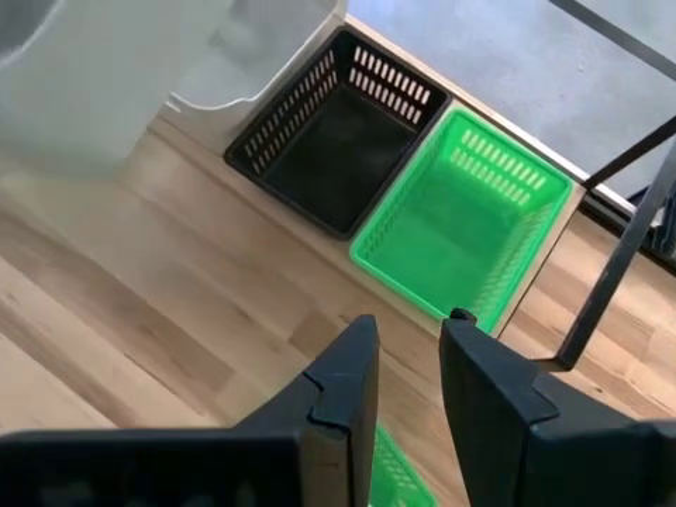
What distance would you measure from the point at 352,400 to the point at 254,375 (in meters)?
0.35

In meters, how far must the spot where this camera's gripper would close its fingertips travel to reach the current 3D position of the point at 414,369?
0.32

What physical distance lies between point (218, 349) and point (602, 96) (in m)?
1.70

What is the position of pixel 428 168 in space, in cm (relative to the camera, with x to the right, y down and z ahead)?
(8.4, -7.8, 41.6)

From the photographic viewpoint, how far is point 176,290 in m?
0.42

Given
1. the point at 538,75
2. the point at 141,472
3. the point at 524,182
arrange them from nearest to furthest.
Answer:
1. the point at 141,472
2. the point at 524,182
3. the point at 538,75

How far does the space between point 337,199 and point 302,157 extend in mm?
56

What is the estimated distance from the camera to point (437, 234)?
40.0cm

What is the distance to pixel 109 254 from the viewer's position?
16.66 inches

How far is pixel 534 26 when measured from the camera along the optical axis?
1642 millimetres

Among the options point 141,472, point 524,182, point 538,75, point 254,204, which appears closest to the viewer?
point 141,472

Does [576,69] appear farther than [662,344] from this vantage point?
Yes

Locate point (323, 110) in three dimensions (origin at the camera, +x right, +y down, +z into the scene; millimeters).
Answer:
(-14, -145, 468)

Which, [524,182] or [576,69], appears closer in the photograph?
[524,182]

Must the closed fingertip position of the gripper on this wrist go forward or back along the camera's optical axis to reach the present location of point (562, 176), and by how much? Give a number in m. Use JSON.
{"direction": "forward", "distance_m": 0.242}

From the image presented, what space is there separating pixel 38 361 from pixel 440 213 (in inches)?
14.28

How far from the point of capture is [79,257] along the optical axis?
16.57 inches

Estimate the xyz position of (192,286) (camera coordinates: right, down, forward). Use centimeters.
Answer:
(-13.0, 3.0, 41.9)

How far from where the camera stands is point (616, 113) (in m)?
1.56

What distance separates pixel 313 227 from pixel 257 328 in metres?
0.11

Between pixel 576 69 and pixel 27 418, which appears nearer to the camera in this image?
pixel 27 418

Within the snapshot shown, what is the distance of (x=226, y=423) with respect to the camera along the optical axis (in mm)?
387

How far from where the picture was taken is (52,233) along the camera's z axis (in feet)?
1.40

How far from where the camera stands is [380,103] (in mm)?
464

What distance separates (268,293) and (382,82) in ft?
0.75

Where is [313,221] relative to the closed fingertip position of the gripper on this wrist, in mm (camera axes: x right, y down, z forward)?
(-37, -45, 276)

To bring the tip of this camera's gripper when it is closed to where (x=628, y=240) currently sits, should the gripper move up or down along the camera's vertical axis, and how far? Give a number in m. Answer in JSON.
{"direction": "up", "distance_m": 0.027}
